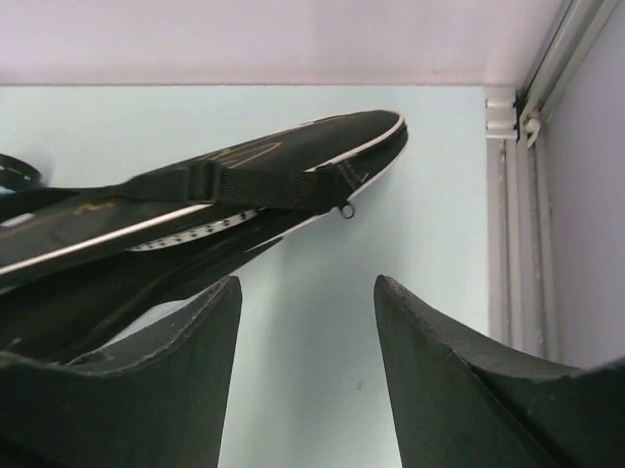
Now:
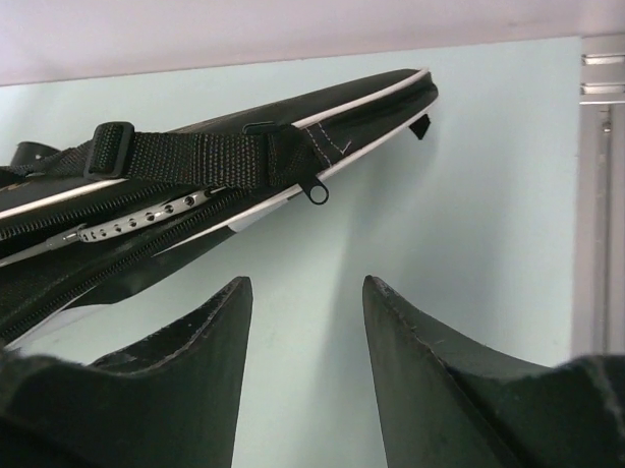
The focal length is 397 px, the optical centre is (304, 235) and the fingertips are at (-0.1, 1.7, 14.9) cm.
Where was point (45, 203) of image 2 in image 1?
[156, 222]
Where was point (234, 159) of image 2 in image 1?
[305, 190]
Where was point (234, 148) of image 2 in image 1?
[306, 182]
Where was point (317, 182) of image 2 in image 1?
[346, 203]
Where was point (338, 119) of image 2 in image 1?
[358, 156]
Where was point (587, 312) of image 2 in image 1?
[498, 308]
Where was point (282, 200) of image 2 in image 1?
[321, 216]
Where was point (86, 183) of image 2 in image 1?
[183, 207]
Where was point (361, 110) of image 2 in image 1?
[372, 149]
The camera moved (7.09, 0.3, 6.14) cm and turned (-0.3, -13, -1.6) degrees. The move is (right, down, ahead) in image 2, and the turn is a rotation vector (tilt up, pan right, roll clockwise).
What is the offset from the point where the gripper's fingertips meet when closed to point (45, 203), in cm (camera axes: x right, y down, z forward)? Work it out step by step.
Same point in image 1: (156, 222)
Lens distortion: small
Without the rotation = (156, 222) rotated by (0.3, 13, 1.6) degrees = (253, 218)
Disparity in x = 253 - 45 = 208 px
Pixels from centre = 253 - 304 = -51 px
Depth = (focal length · move right - pixels from centre · move ahead) / disparity = (397 · 7.09 - (-51) · 6.14) / 208 = (2814.73 - (-313.14)) / 208 = 3127.87 / 208 = 15.0 cm
Right of the camera = (x - centre x) · depth / focal length = (45 - 304) · 15.0 / 397 = -9.8 cm
Down from the camera = (y - centre y) · depth / focal length = (203 - 235) · 15.0 / 397 = -1.2 cm
From the fingertips = (right, down, depth) - fingertips = (-9.8, -1.2, 15.0) - (-0.1, 1.7, 14.9) = (-9.7, -2.9, 0.1) cm
Between the fingers? no
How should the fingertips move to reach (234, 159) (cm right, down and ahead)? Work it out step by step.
Same point in image 1: (305, 190)
Lens distortion: small
Without the rotation = (305, 190) rotated by (0.3, 13, 1.6) degrees = (398, 188)
Disparity in x = 398 - 234 = 164 px
Pixels from centre = 398 - 304 = 94 px
Depth = (focal length · move right - pixels from centre · move ahead) / disparity = (397 · 7.09 - 94 · 6.14) / 164 = (2814.73 - 577.16) / 164 = 2237.57 / 164 = 13.6 cm
Right of the camera = (x - centre x) · depth / focal length = (234 - 304) · 13.6 / 397 = -2.4 cm
Down from the camera = (y - centre y) · depth / focal length = (159 - 235) · 13.6 / 397 = -2.6 cm
From the fingertips = (right, down, depth) - fingertips = (-2.4, -2.6, 13.6) - (-0.1, 1.7, 14.9) = (-2.3, -4.3, -1.3) cm
Between the fingers? no
